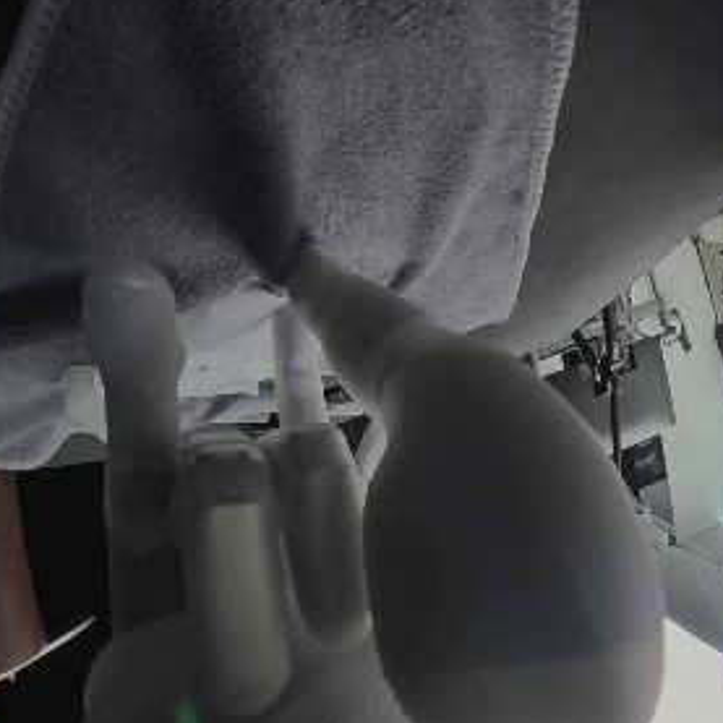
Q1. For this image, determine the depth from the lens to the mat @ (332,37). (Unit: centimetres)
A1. 5.4 cm

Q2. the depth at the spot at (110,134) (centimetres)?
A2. 5.3 cm

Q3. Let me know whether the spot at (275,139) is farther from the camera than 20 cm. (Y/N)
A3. N

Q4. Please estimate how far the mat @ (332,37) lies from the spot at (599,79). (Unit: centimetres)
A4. 8.2 cm

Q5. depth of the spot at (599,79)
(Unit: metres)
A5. 0.079 m

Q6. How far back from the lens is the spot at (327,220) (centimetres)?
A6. 10.8 cm

